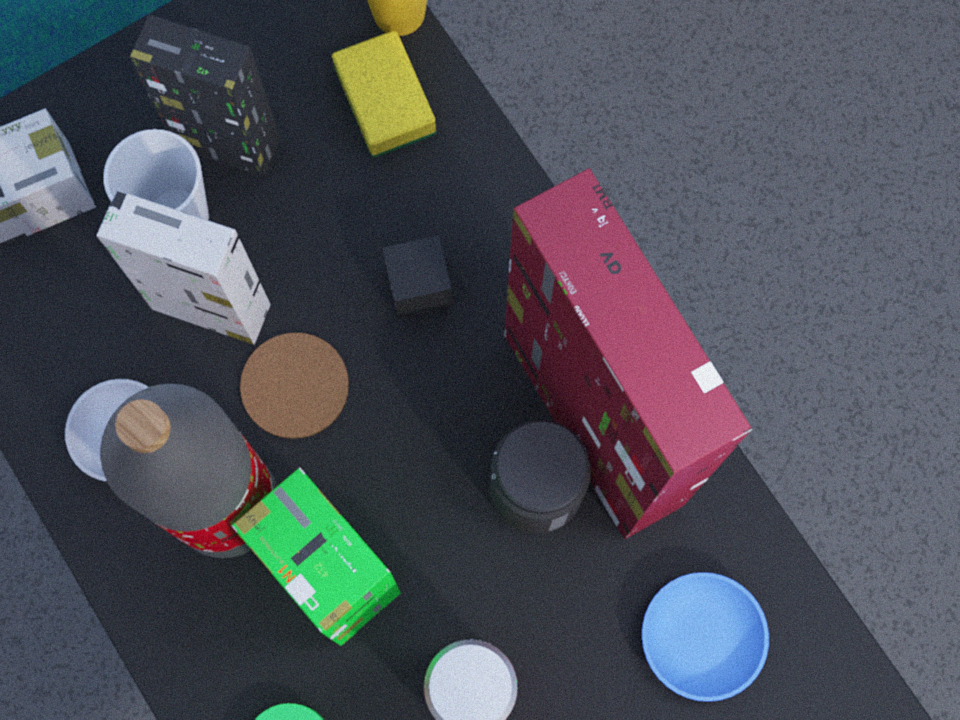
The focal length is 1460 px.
| the box at x=317, y=557-the surface at x=155, y=420 closer to camera | The surface at x=155, y=420. |
| range to the cup at x=158, y=171 | 1.21m. |
| the surface at x=331, y=6 or the surface at x=955, y=315 farther away | The surface at x=955, y=315. |
| depth reading for the coaster at x=294, y=385 | 1.20m. |
| distance camera to the bowl at x=705, y=636 | 1.15m. |
| the surface at x=723, y=410 depth value | 0.89m. |
